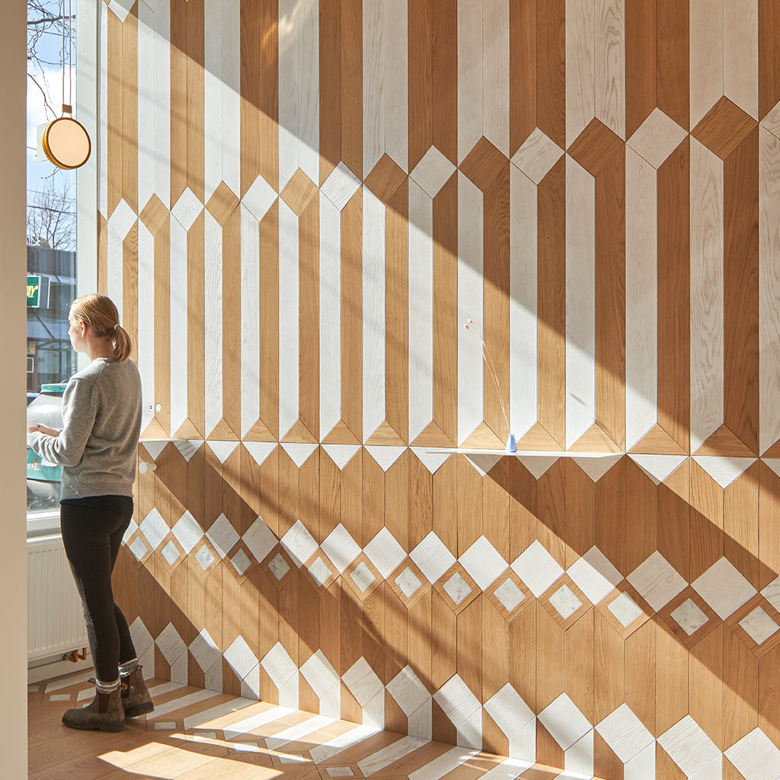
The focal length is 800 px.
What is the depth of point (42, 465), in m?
3.89
